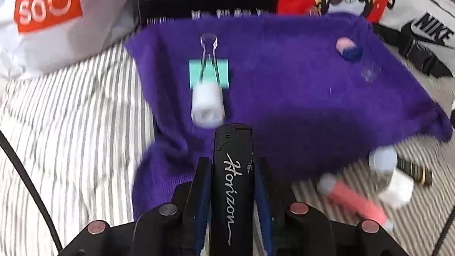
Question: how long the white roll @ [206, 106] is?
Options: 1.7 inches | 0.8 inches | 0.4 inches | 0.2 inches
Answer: 1.7 inches

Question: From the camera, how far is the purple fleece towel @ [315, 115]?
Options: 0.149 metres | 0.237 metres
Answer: 0.237 metres

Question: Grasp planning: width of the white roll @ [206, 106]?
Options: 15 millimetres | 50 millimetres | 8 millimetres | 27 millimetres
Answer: 27 millimetres

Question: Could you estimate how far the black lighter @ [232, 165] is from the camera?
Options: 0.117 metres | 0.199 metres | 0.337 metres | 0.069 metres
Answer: 0.117 metres

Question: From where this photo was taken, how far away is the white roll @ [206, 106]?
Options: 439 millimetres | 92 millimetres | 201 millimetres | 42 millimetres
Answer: 201 millimetres

